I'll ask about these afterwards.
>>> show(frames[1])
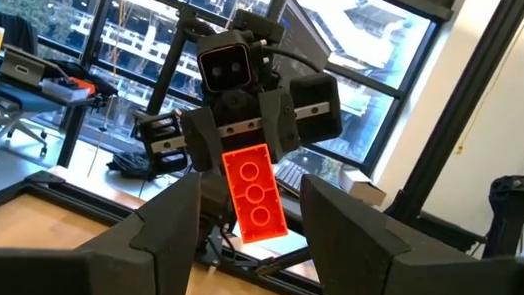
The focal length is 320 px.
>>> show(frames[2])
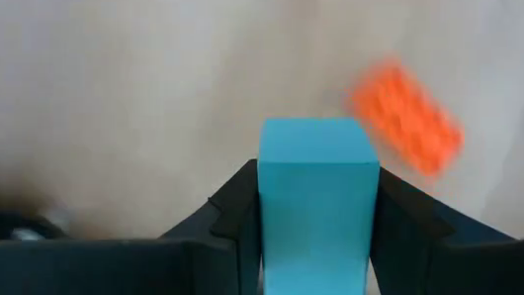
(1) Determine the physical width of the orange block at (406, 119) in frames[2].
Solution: Maybe 3.4 centimeters.
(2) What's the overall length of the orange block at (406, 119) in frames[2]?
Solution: About 7.2 centimeters, I think.
